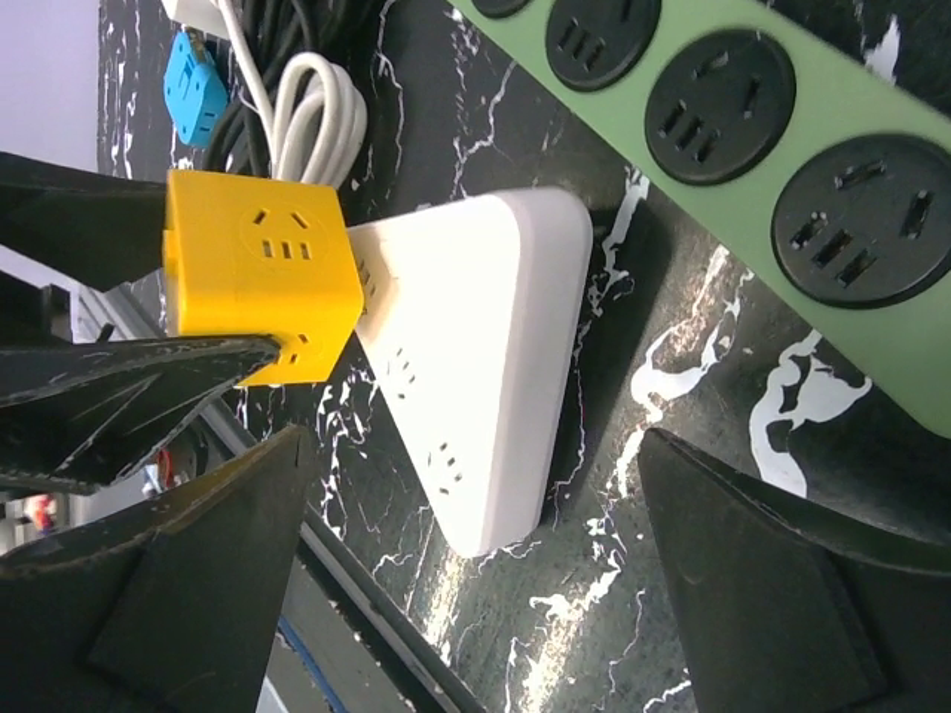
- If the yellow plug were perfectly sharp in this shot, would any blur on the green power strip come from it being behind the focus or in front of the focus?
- in front of the focus
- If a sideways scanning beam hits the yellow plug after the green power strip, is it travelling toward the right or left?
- left
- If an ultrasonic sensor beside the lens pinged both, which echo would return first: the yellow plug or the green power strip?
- the green power strip
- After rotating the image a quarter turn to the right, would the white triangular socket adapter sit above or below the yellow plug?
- below
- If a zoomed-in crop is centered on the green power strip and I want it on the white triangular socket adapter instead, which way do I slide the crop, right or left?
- left
